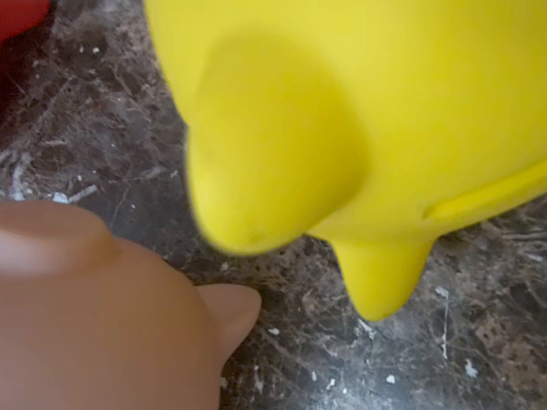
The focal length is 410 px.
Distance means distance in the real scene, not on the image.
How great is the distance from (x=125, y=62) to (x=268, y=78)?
0.577ft

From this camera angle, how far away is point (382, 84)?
0.062 metres

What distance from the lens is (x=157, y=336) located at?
118 mm

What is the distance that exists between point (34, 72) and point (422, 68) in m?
0.240

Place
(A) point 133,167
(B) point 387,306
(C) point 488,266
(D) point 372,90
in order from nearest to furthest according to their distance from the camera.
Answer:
(D) point 372,90 < (B) point 387,306 < (C) point 488,266 < (A) point 133,167

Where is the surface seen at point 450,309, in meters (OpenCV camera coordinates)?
(0.064, 0.035, 0.136)

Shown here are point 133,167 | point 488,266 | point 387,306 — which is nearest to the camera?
point 387,306

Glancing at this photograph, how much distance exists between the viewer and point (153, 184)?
0.677 feet

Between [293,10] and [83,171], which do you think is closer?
[293,10]

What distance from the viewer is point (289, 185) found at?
0.063m

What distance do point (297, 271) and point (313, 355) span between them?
32 millimetres

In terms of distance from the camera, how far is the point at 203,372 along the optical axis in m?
0.131

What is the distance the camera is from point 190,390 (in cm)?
12.3

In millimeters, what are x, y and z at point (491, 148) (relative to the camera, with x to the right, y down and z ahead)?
(36, -9, 64)

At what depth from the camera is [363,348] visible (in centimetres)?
15.0

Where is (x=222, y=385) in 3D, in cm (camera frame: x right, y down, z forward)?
(-2.1, 7.3, 17.8)

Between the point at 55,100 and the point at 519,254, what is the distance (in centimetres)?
22.9

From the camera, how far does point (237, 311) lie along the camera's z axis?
0.524 ft

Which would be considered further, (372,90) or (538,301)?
(538,301)

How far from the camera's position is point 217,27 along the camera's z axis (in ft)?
0.241

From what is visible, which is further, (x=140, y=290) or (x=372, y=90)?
(x=140, y=290)

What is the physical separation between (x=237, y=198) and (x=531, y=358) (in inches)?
4.72

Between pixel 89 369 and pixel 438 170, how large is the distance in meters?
0.089
